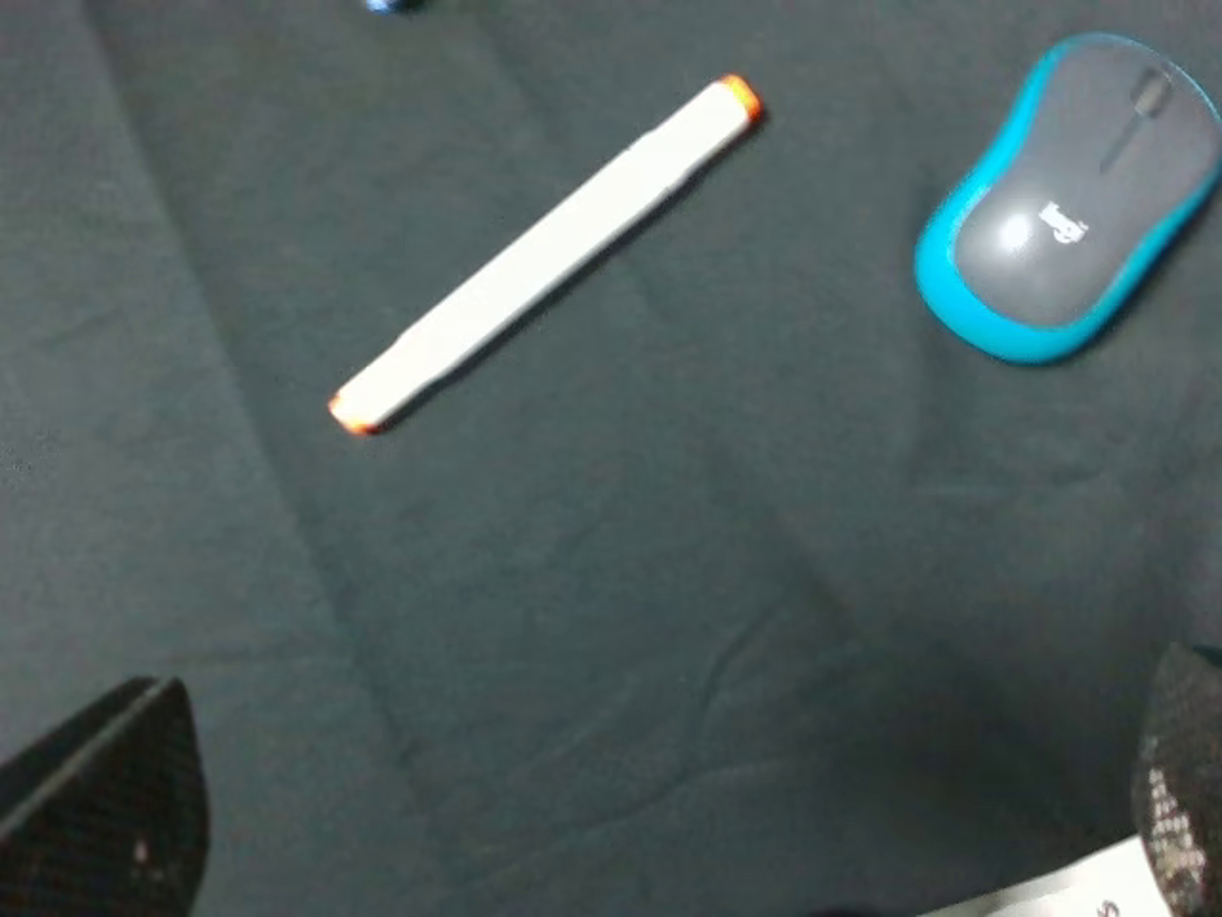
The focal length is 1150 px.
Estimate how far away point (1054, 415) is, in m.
0.334
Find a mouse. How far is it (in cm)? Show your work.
Location: (1100, 163)
Edge pixels: (974, 344), (1170, 59)
Size in the image = √((1170 − 974)² + (344 − 59)²) = 346 px
True size ≈ 9.9 cm
Distance from the camera = focal length × true size ÷ size in the image = 1150 × 9.9 ÷ 346 = 32.9 cm
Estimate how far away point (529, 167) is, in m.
0.348
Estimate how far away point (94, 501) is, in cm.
35.1
